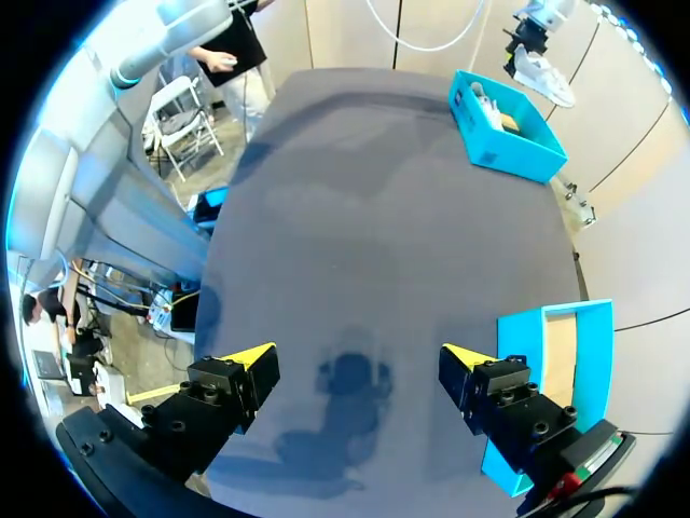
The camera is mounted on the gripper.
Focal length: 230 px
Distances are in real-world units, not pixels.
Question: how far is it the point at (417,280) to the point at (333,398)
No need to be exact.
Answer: 276 mm

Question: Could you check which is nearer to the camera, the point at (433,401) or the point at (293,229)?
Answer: the point at (433,401)

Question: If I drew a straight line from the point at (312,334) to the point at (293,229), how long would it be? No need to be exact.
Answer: 218 mm

